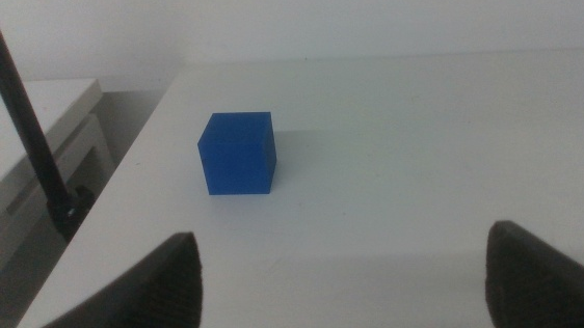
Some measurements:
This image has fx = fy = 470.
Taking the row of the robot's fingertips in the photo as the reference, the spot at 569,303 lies below it.
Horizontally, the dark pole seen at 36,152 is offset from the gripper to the left.
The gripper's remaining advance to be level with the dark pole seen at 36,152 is 277 mm.
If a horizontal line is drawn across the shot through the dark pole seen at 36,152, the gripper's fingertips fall below it.
